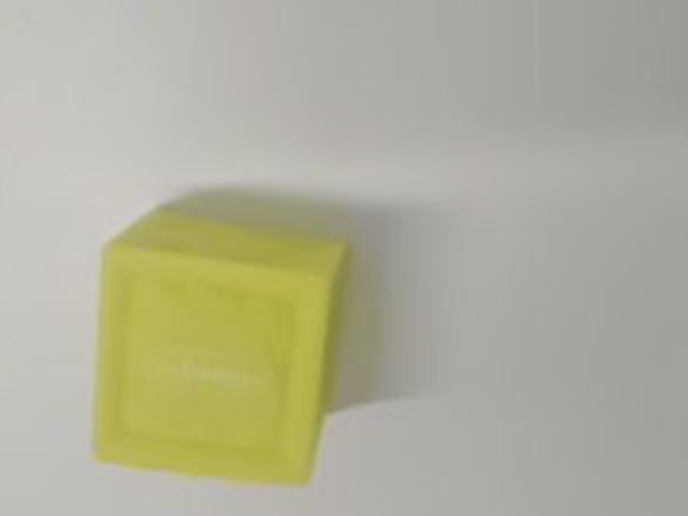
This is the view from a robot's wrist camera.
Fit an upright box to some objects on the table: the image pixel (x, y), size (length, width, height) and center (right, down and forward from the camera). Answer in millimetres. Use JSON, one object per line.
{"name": "yellow cube block", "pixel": [215, 353], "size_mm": [56, 56, 54], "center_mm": [-29, 21, 311]}

